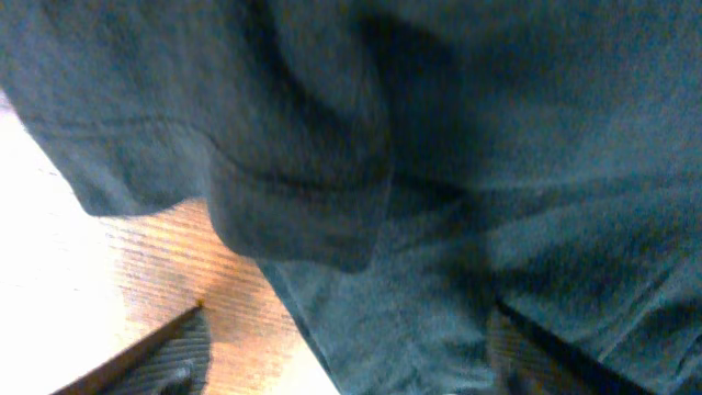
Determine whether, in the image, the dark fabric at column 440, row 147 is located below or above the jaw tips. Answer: In the image, the dark fabric at column 440, row 147 is above the jaw tips.
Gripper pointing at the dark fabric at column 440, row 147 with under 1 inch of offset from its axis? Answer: no
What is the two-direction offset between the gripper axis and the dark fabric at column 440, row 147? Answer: Shift 2.1 centimetres to the right and 4.7 centimetres up.
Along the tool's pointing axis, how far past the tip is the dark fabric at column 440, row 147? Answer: About 0.8 centimetres, forward only.
